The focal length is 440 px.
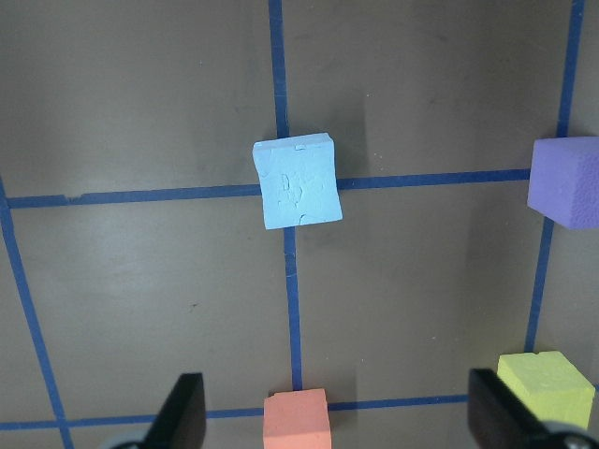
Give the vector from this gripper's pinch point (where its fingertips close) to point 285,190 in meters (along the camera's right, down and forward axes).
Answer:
(-0.023, -0.083, 0.158)

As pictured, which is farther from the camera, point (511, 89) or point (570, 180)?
point (511, 89)

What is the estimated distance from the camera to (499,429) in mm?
122

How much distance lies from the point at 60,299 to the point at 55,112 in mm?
170

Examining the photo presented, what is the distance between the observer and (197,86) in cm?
34.6

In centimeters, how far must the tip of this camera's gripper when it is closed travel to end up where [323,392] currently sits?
30.4

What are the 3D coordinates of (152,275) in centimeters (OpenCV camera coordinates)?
(-13.6, 4.7, 39.8)

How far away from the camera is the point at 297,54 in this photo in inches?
13.44

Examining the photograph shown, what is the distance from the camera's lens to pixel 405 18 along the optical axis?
336 mm

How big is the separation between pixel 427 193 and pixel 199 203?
0.199 meters

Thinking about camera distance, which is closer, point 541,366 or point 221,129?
point 221,129

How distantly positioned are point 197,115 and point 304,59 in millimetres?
97

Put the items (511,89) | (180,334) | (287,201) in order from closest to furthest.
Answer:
(287,201) < (511,89) < (180,334)

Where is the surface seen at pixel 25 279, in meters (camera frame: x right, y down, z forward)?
(-0.250, 0.050, 0.394)

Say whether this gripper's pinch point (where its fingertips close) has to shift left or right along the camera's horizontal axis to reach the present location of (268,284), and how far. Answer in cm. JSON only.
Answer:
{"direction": "left", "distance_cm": 4.3}

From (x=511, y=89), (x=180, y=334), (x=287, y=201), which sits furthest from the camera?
(x=180, y=334)

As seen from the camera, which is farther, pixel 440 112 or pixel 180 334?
pixel 180 334

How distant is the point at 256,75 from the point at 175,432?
289 mm

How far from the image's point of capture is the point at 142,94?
0.346 meters

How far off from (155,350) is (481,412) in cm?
35.7

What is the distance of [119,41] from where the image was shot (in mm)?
333

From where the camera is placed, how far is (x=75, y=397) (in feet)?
1.437

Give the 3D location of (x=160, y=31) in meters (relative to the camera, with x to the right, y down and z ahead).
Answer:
(-0.108, -0.148, 0.332)

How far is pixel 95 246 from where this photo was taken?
38.7 cm

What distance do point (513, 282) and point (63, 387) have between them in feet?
1.491

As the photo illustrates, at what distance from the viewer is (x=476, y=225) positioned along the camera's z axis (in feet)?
1.297

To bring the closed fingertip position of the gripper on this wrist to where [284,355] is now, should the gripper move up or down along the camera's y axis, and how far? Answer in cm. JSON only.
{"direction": "down", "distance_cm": 7.3}
